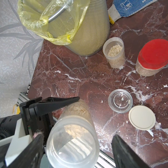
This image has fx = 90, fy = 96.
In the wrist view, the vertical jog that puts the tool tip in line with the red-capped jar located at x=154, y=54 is 4.5 cm up.
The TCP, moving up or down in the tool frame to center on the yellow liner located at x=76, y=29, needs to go 9.9 cm up.
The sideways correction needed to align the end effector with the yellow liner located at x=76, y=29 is 0.3 cm left.
